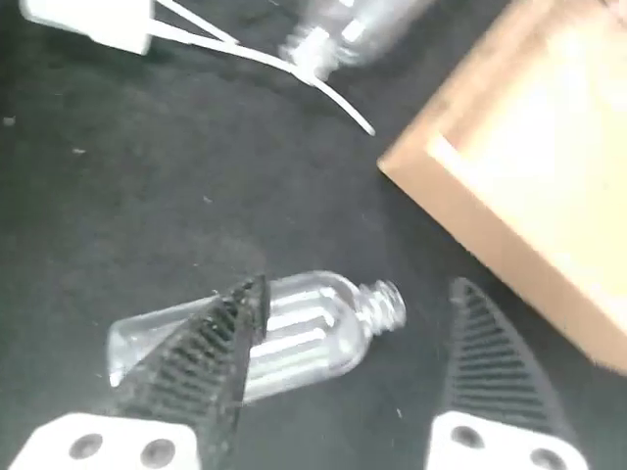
<question>If I'm looking through this camera, how far away is the spot at pixel column 106, row 286 (inches)? A rough figure will do. Use a full sentence.</question>
<answer>From the lens, the spot at pixel column 106, row 286 is about 7 inches away.</answer>
<question>Ranking the spot at pixel column 554, row 368 and the spot at pixel column 145, row 329 by distance from the camera, which comes out farther? Use a full sentence.</question>
<answer>Comparing the spot at pixel column 554, row 368 with the spot at pixel column 145, row 329, the object at greater depth is the spot at pixel column 554, row 368.</answer>
<question>distance camera the spot at pixel column 443, row 261
[inches] A rough figure will do. Use a full sentence.</question>
<answer>The spot at pixel column 443, row 261 has a depth from the camera of 8 inches.</answer>
<question>How far from the camera would you say the spot at pixel column 432, row 227 is (inches)? A rough figure will do. Use a full sentence.</question>
<answer>The spot at pixel column 432, row 227 lies at roughly 8 inches from the camera.</answer>
<question>How far does the spot at pixel column 551, row 130 lie from the point of view of this shot (inches)? A rough figure will do. Use a full sentence.</question>
<answer>From where the picture was taken, the spot at pixel column 551, row 130 is about 8 inches away.</answer>
<question>distance from camera to the spot at pixel column 250, row 121 (inches)? A rough figure will do. Use a full sentence.</question>
<answer>Seen from the camera, the spot at pixel column 250, row 121 lies at a depth of 7 inches.</answer>
